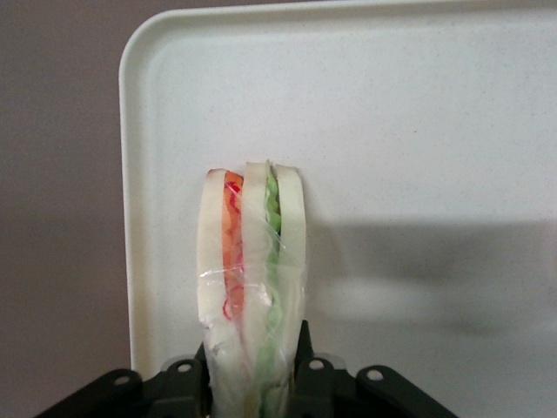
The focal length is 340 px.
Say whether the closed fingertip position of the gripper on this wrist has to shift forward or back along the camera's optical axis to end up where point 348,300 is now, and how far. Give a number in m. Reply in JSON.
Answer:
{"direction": "forward", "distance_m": 0.024}

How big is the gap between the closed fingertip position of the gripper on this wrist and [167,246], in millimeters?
73

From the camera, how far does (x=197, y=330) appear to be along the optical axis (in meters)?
0.20

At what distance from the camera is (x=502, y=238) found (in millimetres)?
171

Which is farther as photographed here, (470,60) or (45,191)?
(45,191)

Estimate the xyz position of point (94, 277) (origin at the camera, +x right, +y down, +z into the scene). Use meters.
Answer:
(-0.119, 0.040, 0.213)

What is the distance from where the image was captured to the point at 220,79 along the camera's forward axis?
18.3cm

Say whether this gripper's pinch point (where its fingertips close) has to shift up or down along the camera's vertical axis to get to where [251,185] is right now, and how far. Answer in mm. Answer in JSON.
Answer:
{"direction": "up", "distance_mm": 65}

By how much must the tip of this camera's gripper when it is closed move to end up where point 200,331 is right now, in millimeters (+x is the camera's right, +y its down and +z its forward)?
(-36, 18, 39)

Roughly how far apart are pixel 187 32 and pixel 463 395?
9.81 inches

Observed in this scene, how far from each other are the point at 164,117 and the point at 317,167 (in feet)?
0.30

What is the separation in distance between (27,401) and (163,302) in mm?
134

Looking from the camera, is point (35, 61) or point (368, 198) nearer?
point (368, 198)

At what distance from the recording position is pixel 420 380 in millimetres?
187

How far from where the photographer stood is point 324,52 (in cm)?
17.3

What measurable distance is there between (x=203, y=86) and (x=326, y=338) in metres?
0.16

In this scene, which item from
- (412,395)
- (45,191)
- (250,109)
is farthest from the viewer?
(45,191)

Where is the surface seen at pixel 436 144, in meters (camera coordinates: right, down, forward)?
(0.079, -0.035, 0.170)

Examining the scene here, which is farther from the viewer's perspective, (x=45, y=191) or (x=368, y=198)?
(x=45, y=191)

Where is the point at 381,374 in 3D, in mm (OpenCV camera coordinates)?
(32, 51, 106)

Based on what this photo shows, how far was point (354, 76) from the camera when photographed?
17.2cm

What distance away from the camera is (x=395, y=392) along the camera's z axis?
0.10 m

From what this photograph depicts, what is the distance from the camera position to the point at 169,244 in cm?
19.8

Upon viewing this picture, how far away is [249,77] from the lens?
18.0 centimetres

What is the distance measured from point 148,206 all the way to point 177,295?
55 millimetres

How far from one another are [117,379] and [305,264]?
78 mm

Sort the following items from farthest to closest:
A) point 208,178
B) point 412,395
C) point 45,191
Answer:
point 45,191, point 208,178, point 412,395
